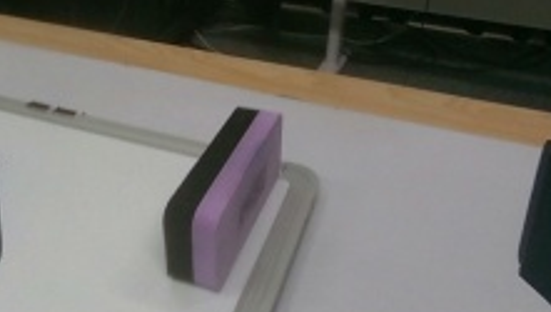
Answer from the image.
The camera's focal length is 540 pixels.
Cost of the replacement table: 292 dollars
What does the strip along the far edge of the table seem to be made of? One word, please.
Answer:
Wood
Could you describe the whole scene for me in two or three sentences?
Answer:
A two-tone block, black on one side and purple on the other, stands on a pale tabletop. A grey strip with a rounded corner runs across the surface beside it, and a dark object pokes in at the right edge. Beyond the table's wood-coloured edge, the background is dark, with some cables visible.
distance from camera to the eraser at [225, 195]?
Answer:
The depth of the eraser at [225, 195] is 26.3 cm.
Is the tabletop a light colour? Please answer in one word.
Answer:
Yes
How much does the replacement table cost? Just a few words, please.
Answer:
292 dollars
